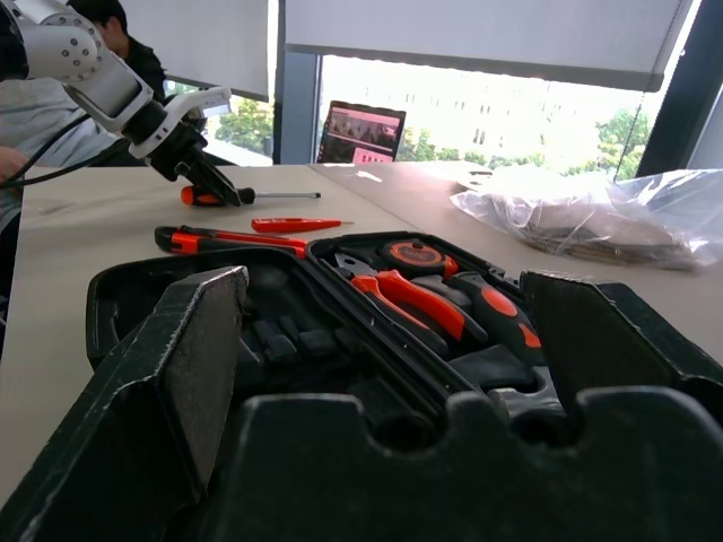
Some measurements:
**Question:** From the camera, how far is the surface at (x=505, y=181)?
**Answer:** 23.1 in

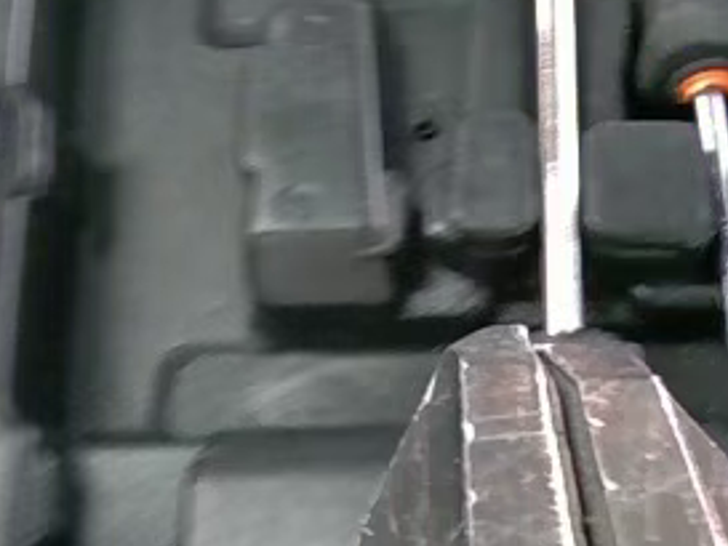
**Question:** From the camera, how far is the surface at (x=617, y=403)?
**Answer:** 3.0 in

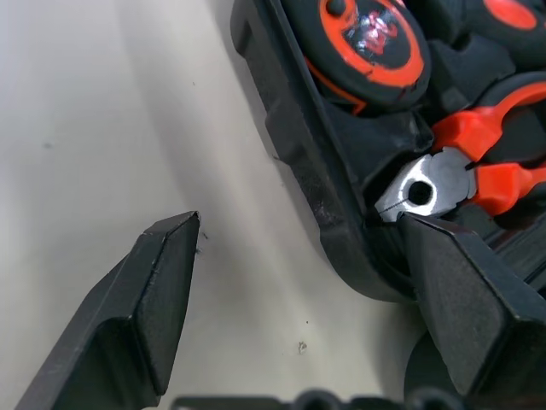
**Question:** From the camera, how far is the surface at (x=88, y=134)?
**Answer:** 4.0 in

